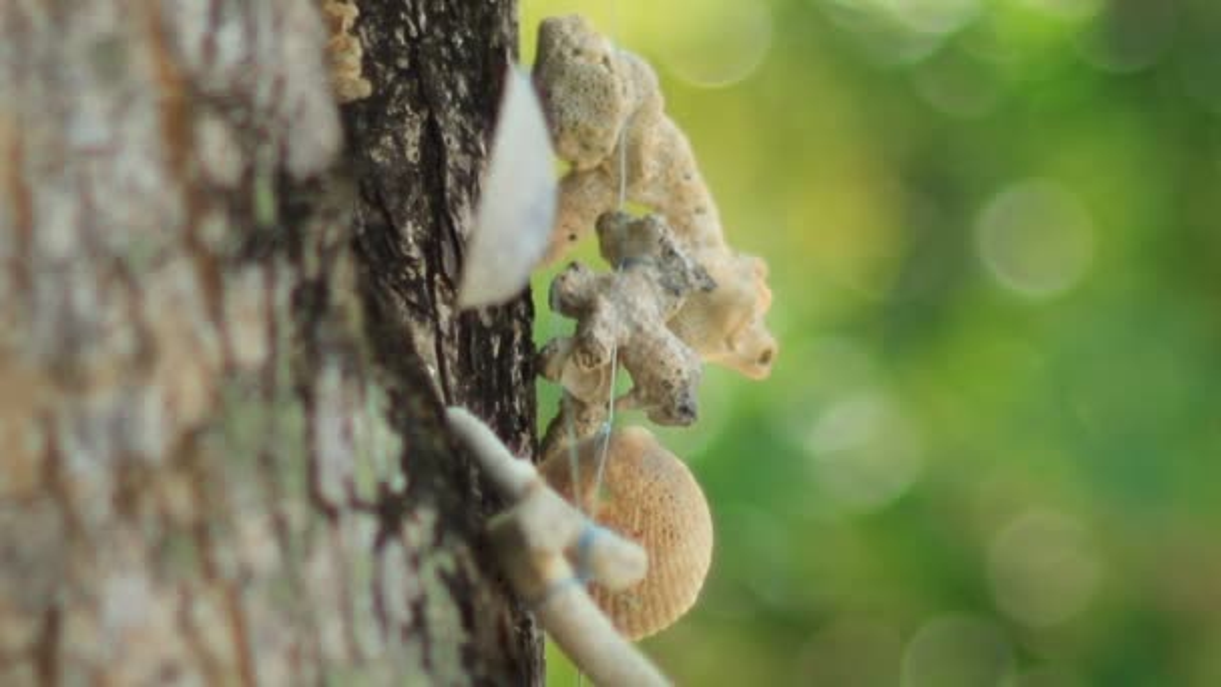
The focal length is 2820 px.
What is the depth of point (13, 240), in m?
0.457
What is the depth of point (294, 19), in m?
0.486
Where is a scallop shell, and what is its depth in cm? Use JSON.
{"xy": [647, 521], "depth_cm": 57.9}
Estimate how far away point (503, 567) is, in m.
0.508
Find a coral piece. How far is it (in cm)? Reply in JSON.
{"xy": [651, 177], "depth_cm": 60.8}
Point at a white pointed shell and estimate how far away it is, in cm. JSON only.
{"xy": [511, 201], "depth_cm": 48.9}
